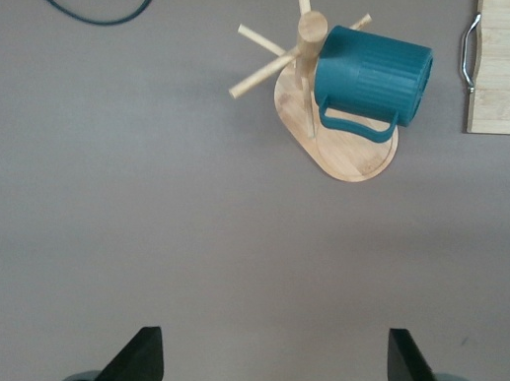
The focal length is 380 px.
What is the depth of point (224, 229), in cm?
62.7
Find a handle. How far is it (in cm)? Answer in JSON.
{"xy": [478, 15], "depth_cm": 57.0}
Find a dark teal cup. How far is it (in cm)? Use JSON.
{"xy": [371, 75], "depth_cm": 33.9}
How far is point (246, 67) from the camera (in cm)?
58.8
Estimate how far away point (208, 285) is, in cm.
64.2
